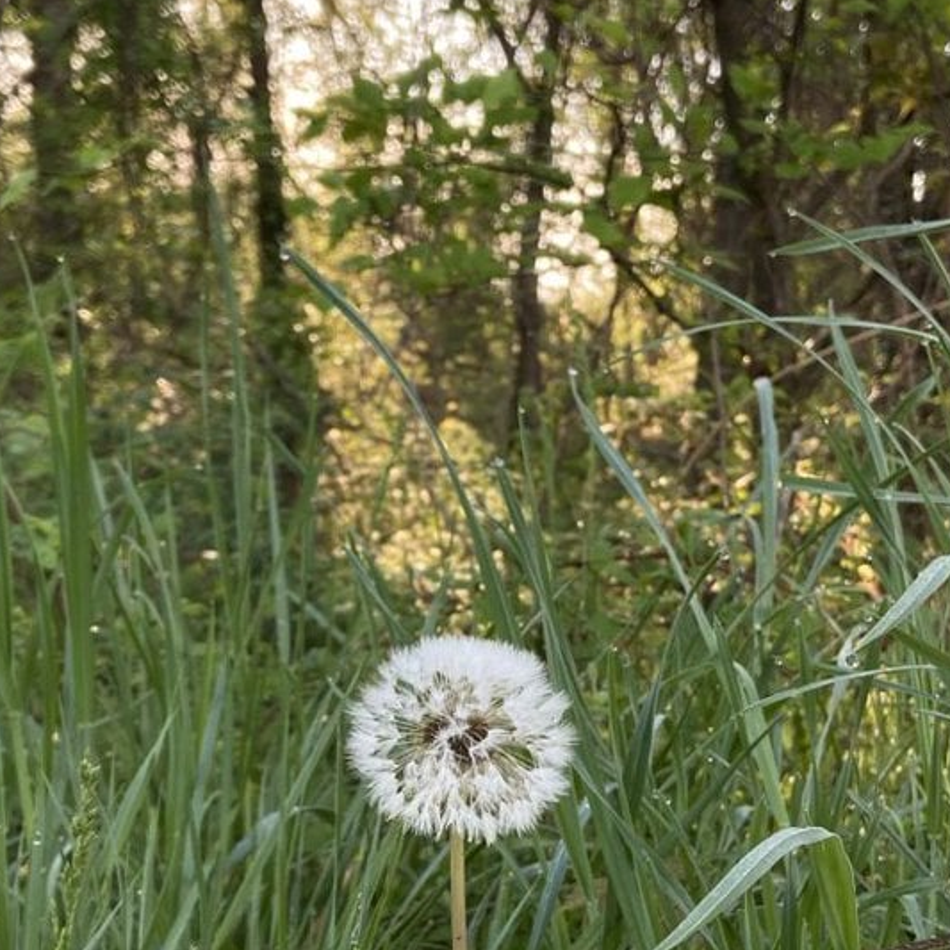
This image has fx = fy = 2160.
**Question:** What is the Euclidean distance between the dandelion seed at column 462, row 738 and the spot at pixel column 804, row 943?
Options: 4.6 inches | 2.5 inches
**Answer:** 4.6 inches

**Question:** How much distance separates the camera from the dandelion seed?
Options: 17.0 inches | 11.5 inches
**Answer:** 17.0 inches

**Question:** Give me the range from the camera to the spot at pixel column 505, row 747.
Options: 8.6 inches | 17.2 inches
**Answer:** 17.2 inches

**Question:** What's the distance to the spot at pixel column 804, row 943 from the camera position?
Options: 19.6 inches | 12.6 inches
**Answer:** 19.6 inches

